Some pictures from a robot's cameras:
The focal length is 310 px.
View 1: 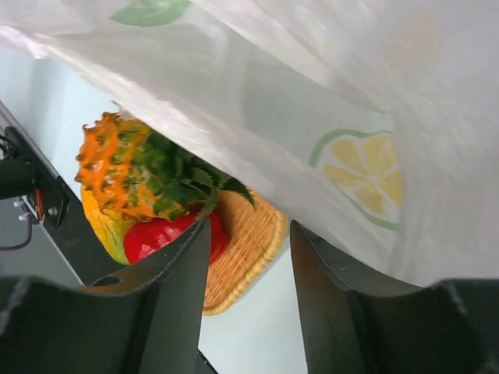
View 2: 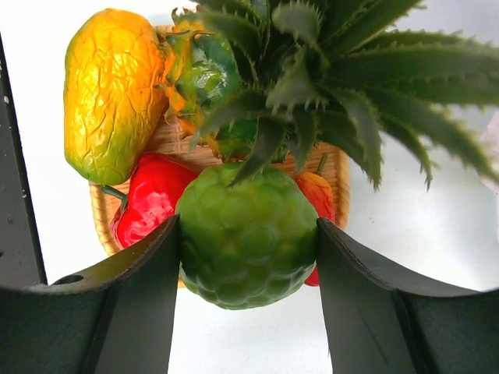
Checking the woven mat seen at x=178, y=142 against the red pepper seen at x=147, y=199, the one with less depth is the red pepper.
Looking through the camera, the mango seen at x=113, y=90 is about 0.18 meters away.
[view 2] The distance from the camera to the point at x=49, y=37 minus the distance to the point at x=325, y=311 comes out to 0.11 meters.
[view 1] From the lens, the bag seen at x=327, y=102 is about 0.23 meters away.
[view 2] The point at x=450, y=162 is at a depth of 0.27 meters.
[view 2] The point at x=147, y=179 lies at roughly 0.19 meters from the camera.
